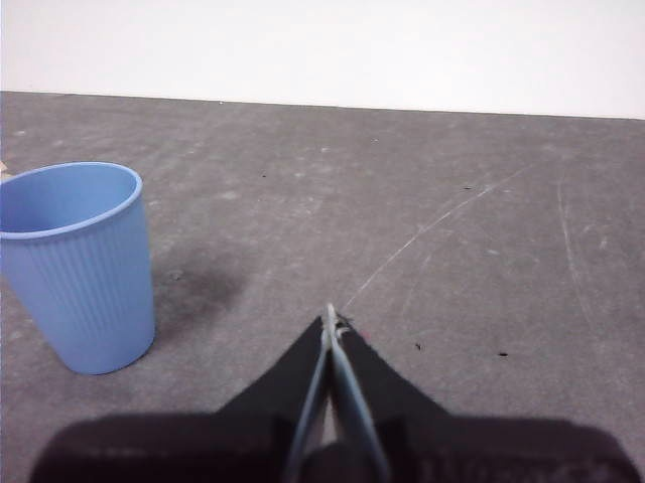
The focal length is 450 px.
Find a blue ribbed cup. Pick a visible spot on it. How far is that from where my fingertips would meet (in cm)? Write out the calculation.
Where the fingertips would meet: at (330, 327), depth ≈ 13.4 cm
Blue ribbed cup: at (75, 257), depth ≈ 22.1 cm
Forward = object depth − fingertip depth = 22.1 − 13.4 = 8.7 cm
Right of the fingertips ≈ -12.4 cm
Down from the fingertips ≈ -1.8 cm
Total distance = √(forward² + right² + down²) = √(8.7² + (-12.4)² + (-1.8)²) = 15.3 cm
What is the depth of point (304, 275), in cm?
35.6
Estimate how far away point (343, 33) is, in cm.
67.2
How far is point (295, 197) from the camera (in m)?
0.467
